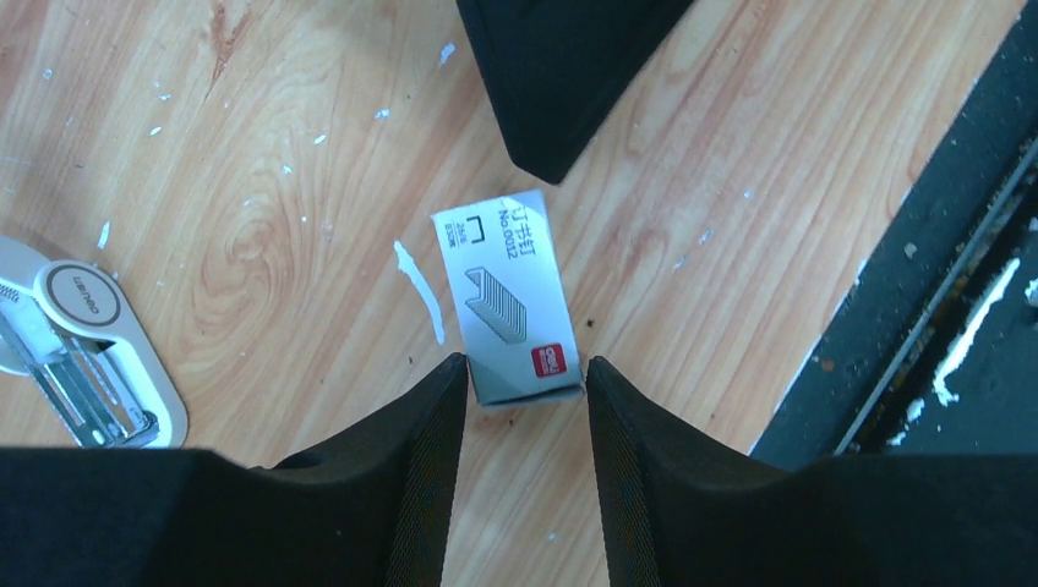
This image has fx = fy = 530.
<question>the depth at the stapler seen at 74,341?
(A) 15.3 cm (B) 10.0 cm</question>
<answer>(A) 15.3 cm</answer>
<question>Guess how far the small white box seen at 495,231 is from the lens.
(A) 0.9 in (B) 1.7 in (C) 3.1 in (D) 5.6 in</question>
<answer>(D) 5.6 in</answer>
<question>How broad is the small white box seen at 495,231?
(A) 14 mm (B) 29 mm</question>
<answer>(B) 29 mm</answer>
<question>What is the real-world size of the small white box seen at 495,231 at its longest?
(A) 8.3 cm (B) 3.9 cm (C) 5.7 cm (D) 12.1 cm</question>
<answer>(C) 5.7 cm</answer>
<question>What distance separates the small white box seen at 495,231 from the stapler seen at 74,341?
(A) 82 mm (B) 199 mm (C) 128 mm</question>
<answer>(C) 128 mm</answer>
